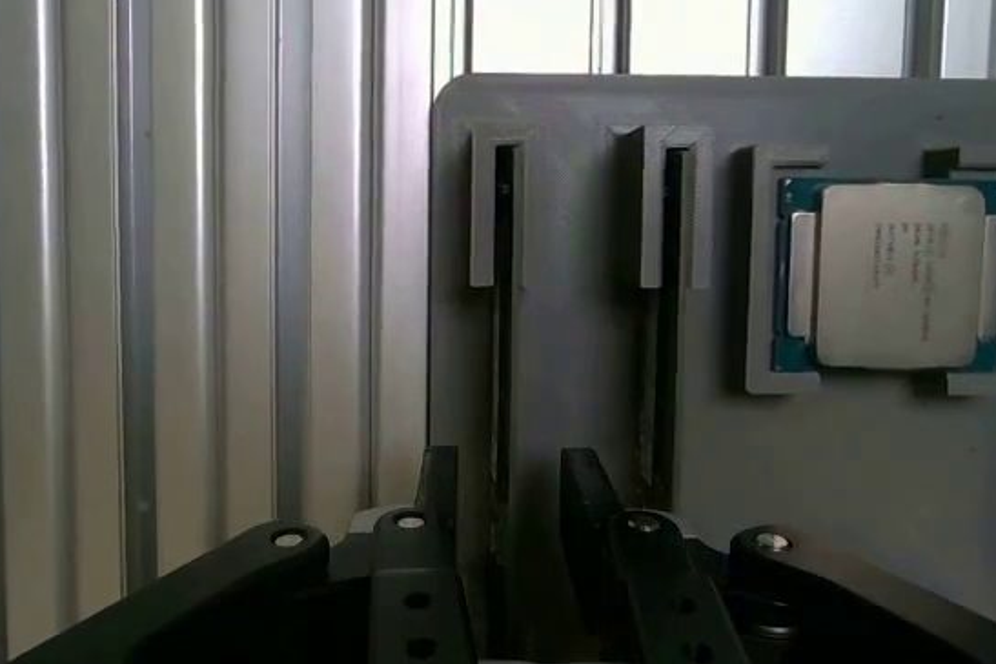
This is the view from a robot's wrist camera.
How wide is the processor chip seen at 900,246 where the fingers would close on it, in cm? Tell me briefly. The processor chip seen at 900,246 measures 3.8 centimetres across.
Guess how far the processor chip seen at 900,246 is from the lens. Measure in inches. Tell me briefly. In camera coordinates, the processor chip seen at 900,246 has a depth of 6.3 inches.
